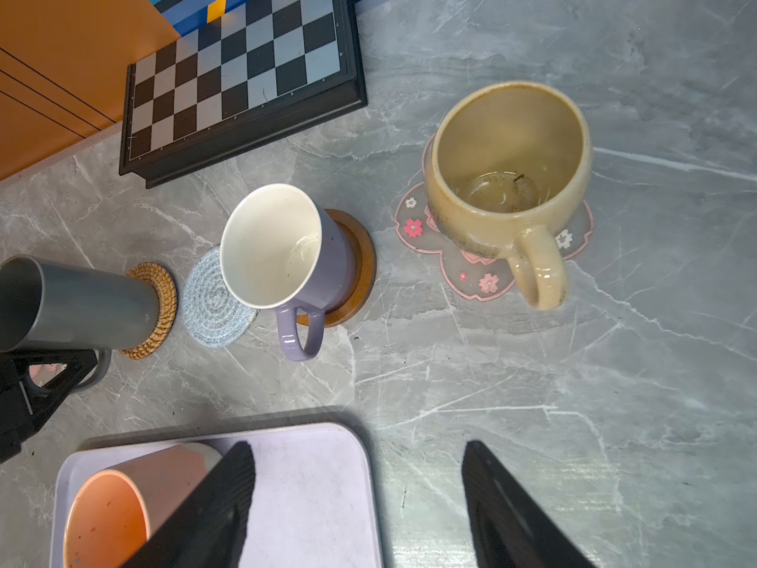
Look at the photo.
**What's the lateral misalignment of the flower coaster located at x=473, y=280 relative to the jaws (centimeters)? A rough figure will do. Say it as you would aloud.**
Ten centimetres to the right

**Is my end effector aligned on the wooden coaster located at x=359, y=276 inside 3 centimetres?**
No

**how much to move the arm left or right and up or down so it lines up with the beige mug located at x=503, y=162
[centimeters] A rough figure will do. Say it as you would aloud.**
Twelve centimetres to the right, five centimetres up

**How much space is there between your fingertips and the tall grey mug located at x=71, y=304 (centimeters)? A rough figure will do. Say it as you would aloud.**
Thirty-four centimetres

**Estimate the distance from the fingertips to the rattan coaster located at x=167, y=300. [centimeters] A rough figure will do. Say it as you would aloud.**
Thirty-six centimetres

